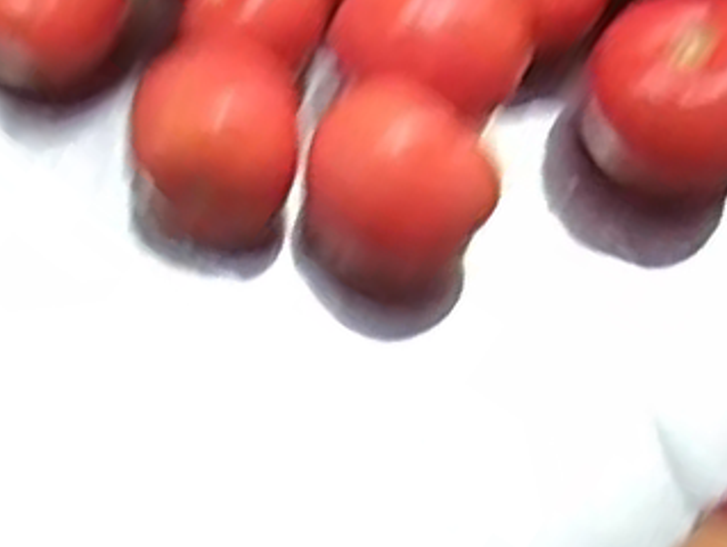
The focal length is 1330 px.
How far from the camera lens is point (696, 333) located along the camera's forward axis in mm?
1333

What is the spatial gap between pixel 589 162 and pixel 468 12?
0.081 m

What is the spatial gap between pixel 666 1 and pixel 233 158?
0.598ft

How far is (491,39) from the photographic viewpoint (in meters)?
0.518

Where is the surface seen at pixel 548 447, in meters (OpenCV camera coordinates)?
(0.193, 0.185, 1.436)

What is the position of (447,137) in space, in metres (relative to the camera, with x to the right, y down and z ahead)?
(0.030, -0.049, 0.489)

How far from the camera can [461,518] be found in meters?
1.471

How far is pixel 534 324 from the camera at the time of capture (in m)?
1.384

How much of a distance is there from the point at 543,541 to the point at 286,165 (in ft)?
3.468

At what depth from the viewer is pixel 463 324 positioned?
1401 millimetres

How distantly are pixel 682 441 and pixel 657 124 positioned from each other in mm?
922

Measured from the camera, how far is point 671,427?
1384 mm

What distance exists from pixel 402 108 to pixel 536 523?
104.4 centimetres

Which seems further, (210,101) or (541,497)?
(541,497)

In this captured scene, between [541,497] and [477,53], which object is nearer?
[477,53]

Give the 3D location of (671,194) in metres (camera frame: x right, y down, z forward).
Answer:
(0.118, -0.030, 0.537)

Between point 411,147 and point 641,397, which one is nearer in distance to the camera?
point 411,147

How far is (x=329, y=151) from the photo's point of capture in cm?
49.3

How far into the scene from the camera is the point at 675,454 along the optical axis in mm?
1395

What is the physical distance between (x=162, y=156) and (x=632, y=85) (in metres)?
0.180

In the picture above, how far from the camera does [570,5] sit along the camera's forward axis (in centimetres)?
56.0
